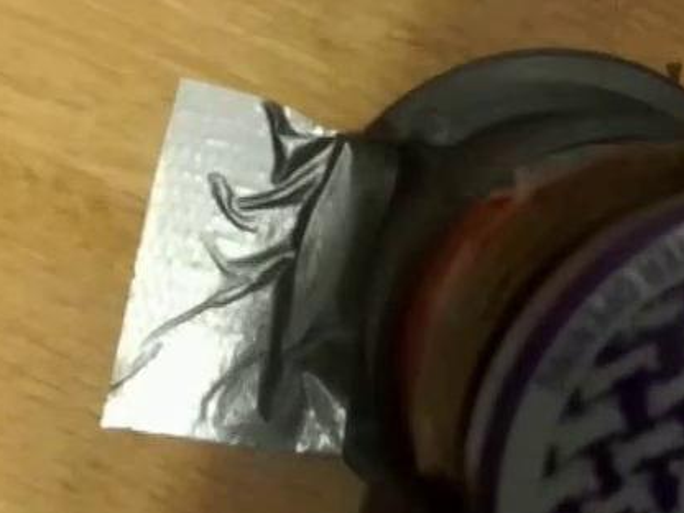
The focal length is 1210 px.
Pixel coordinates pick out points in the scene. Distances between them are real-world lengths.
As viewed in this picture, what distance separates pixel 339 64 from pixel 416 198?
1.20 inches

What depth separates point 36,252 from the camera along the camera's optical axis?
0.246m

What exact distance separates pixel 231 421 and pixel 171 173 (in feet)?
0.167

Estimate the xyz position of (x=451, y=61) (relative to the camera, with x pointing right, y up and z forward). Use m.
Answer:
(0.022, 0.039, 0.243)

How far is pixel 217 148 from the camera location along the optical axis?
24.4 cm

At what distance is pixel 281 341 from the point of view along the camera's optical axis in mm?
248

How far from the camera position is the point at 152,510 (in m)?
0.252

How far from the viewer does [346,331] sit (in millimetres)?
247

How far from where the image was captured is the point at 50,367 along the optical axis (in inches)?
9.80

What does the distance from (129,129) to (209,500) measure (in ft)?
0.250

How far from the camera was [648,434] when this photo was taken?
0.116 metres

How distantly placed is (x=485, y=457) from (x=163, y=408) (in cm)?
14.1

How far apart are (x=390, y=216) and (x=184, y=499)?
72 mm

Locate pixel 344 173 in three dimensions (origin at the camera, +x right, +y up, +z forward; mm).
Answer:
(1, 16, 243)

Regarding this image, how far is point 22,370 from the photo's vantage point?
0.249 metres

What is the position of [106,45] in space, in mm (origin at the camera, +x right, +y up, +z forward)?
(-44, 40, 242)

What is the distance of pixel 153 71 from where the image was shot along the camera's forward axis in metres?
0.243
